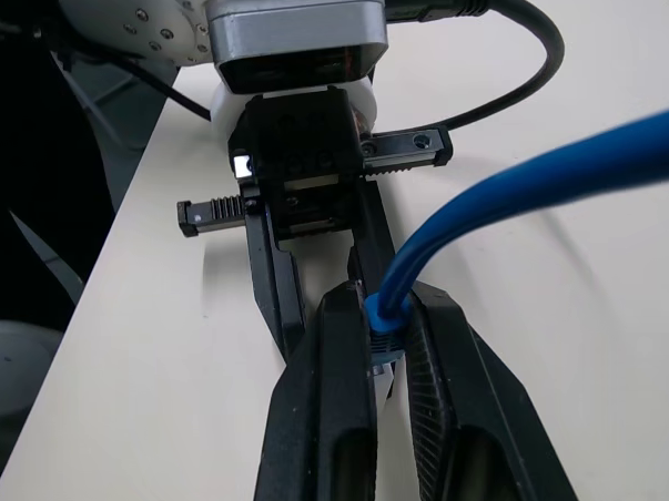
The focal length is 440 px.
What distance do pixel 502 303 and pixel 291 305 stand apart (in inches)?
3.89

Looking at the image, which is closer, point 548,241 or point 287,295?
point 287,295

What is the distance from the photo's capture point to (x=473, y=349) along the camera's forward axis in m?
0.070

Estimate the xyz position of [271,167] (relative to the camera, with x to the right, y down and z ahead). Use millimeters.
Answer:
(-19, -25, 133)

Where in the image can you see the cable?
(519, 182)

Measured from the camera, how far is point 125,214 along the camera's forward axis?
222 millimetres

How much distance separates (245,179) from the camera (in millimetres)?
140

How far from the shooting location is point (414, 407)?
0.250 ft

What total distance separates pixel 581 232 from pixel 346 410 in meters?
0.190

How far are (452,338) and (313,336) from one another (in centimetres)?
2.3

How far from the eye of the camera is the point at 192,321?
185 millimetres

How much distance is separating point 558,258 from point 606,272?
2.1 centimetres

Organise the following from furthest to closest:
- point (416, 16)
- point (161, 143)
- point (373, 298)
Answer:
point (161, 143), point (416, 16), point (373, 298)

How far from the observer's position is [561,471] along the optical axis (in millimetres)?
56

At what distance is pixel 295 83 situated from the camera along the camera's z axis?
0.124m

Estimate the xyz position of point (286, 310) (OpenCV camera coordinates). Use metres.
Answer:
(-0.014, 0.018, 0.133)

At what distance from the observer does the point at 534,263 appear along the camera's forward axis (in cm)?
19.7
